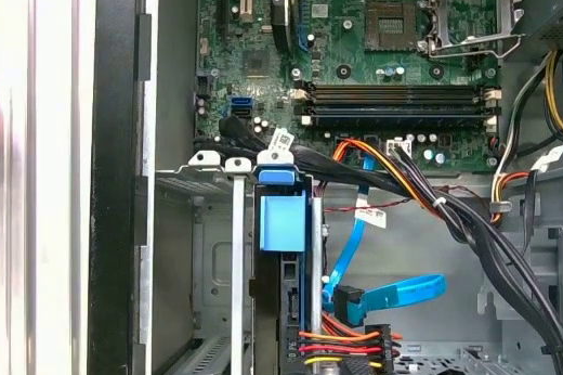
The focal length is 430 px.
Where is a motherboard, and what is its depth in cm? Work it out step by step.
Pixel: (314, 34)
Endpoints: (198, 55), (497, 60)
Size in the image = √((497 − 198)² + (60 − 55)²) = 299 px
Real size ≈ 24.1 cm
Depth = focal length × real size ÷ size in the image = 430 × 24.1 ÷ 299 = 34.7 cm
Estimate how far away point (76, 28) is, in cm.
37.8
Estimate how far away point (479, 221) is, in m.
0.273
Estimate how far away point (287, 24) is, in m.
0.287
